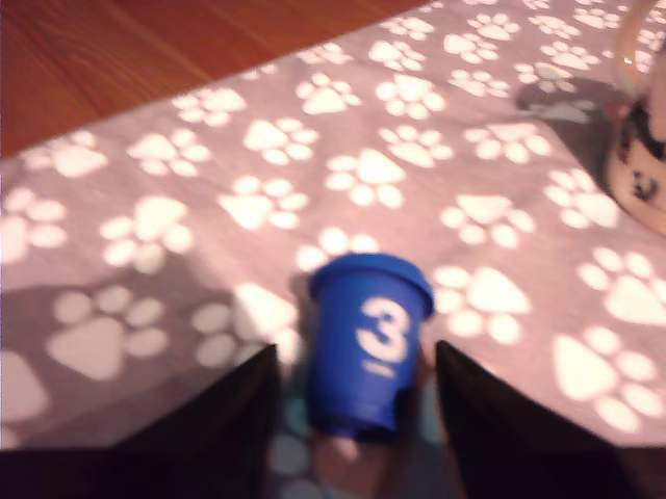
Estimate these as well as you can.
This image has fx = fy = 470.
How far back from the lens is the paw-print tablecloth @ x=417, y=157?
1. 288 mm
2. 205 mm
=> 2
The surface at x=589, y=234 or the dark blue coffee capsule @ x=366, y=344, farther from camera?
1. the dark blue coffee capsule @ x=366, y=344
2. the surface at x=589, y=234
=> 2
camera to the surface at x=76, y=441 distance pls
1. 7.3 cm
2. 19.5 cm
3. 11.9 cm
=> 3
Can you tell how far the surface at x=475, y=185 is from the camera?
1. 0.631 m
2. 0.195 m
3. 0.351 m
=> 2
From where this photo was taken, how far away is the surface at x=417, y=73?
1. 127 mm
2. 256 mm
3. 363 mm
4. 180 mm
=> 2
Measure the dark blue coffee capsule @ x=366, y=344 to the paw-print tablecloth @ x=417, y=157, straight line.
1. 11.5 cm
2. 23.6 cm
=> 1
